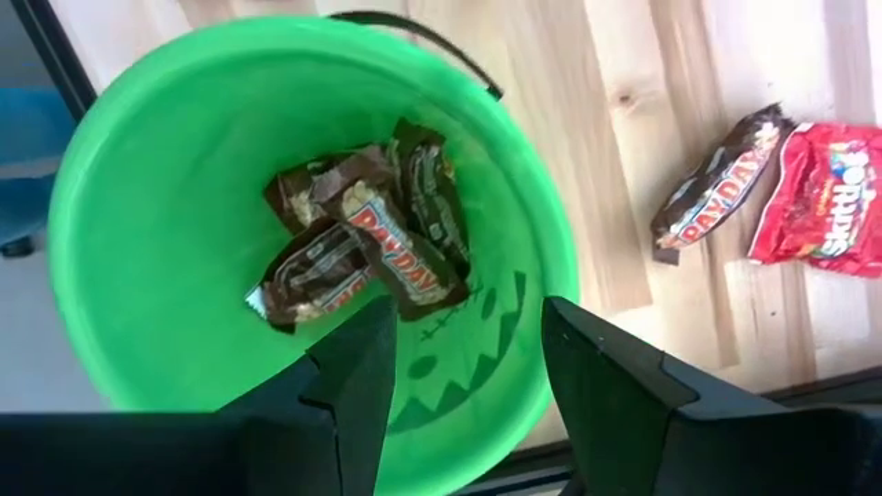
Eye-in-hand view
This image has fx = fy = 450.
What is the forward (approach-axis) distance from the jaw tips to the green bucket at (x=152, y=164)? 5.6 cm.
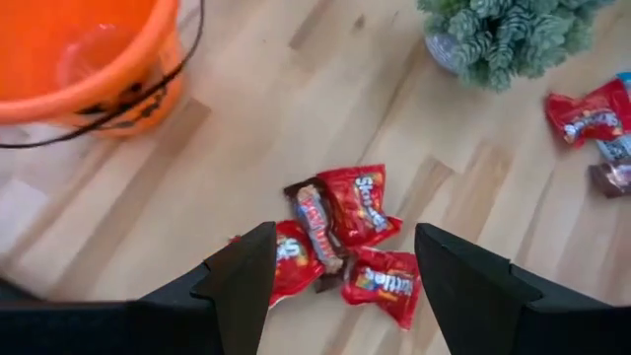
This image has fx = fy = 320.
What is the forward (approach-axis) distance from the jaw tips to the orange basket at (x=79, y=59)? 18.7 cm.
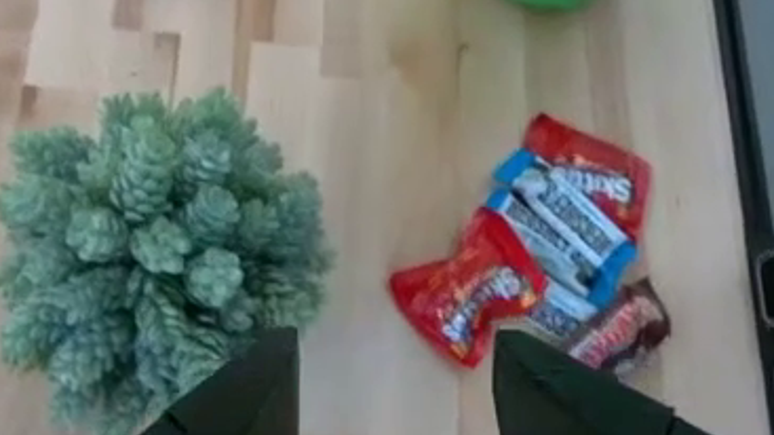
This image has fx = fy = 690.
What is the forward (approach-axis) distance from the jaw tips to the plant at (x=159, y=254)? 13.3 cm.
